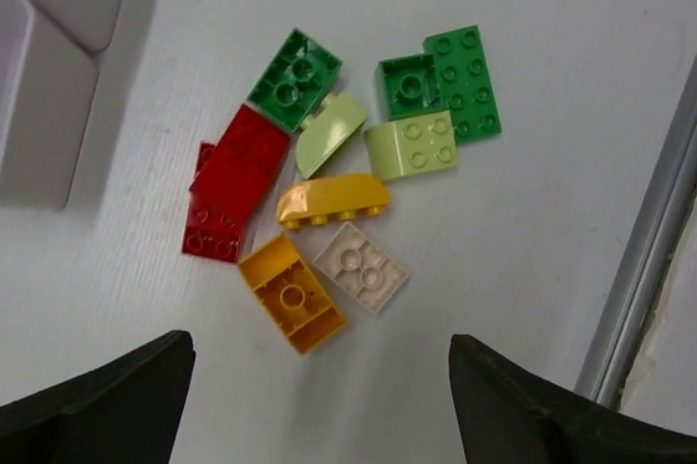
Query: closer to the fingers: the cream brick @ (x=364, y=268) or the orange brick @ (x=291, y=292)
Result: The orange brick.
Query: What's the approach distance from the fingertips to the orange slope?
Result: ~12.3 centimeters.
Query: The orange slope, left or right of the fingertips, and how much?
Result: Right 0.4 centimeters.
Query: How far off are the gripper fingertips from the metal rail?
Result: ~27.5 centimeters.
